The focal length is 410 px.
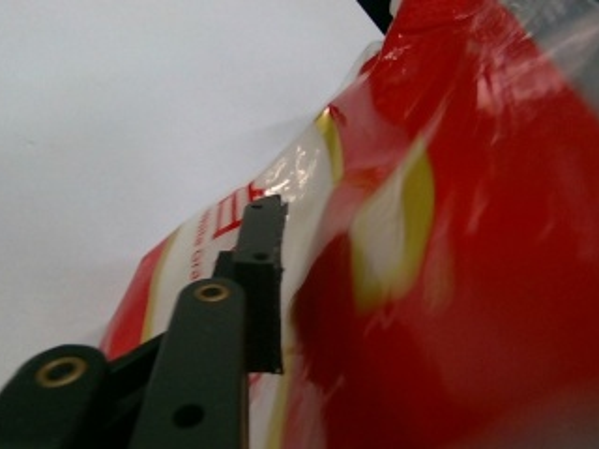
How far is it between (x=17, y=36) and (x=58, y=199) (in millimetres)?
114

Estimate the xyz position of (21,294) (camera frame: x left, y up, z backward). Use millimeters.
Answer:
(125, -32, -176)

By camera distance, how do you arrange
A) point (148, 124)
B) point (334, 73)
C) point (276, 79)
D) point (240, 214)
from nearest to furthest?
point (240, 214)
point (148, 124)
point (276, 79)
point (334, 73)

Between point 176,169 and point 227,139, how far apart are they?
56 mm

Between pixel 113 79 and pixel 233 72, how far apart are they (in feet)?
0.361

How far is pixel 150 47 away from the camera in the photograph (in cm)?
30.0

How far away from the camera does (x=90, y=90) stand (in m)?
0.249

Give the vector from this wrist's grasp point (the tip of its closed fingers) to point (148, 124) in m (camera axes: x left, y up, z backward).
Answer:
(0.105, 0.068, -0.153)

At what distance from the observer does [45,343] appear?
173mm

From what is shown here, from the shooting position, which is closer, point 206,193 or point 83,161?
point 83,161

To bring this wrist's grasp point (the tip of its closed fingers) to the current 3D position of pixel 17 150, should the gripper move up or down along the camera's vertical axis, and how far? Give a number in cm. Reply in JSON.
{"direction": "up", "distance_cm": 4.1}

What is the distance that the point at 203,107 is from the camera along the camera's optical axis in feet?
0.992

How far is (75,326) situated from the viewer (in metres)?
0.183

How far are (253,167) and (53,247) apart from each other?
150 mm

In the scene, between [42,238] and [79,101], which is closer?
[42,238]

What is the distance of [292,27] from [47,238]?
0.351m

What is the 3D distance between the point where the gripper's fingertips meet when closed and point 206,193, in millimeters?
169

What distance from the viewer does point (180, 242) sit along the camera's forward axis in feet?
0.489

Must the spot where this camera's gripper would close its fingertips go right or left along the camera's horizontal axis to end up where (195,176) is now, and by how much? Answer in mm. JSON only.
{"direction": "left", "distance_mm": 74}

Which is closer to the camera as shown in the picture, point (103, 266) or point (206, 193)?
point (103, 266)

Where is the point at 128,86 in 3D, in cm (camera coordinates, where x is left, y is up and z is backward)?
(11.6, 9.3, -26.9)

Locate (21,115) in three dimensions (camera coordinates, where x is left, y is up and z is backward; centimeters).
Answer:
(15.3, 6.0, -21.5)

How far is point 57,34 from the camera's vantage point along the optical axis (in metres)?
0.254

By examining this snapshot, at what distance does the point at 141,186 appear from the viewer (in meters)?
0.239

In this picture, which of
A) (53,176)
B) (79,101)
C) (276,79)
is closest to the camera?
(53,176)

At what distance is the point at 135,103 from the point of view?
26.6 centimetres
